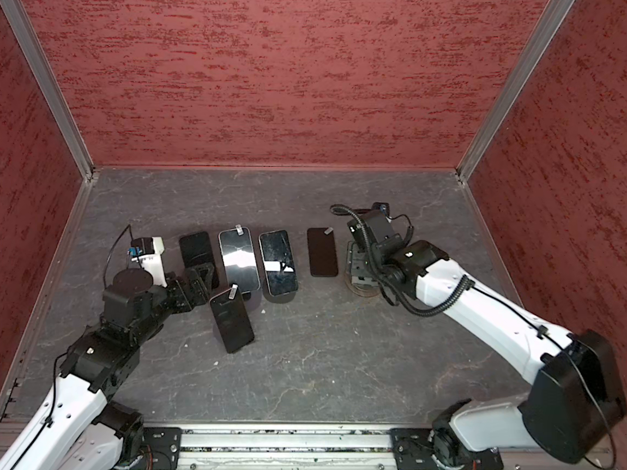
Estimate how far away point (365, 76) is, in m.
1.008
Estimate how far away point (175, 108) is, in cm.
109.0
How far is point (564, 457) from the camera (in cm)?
44.5
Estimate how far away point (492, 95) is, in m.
1.067
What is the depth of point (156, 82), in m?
1.024
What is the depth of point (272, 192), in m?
1.175
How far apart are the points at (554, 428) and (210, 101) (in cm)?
94.3
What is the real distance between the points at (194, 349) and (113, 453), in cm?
28.2
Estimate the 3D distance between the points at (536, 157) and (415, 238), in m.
0.343
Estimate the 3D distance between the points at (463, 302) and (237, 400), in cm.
51.0
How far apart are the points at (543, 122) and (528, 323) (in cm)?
67.7
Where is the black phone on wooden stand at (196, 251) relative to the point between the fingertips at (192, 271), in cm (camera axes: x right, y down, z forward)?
-1.5, -2.3, 14.0
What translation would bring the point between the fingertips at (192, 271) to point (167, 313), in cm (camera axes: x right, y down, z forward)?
-2.3, 5.2, -11.5
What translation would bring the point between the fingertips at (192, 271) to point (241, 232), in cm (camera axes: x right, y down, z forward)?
9.1, -6.8, 13.0
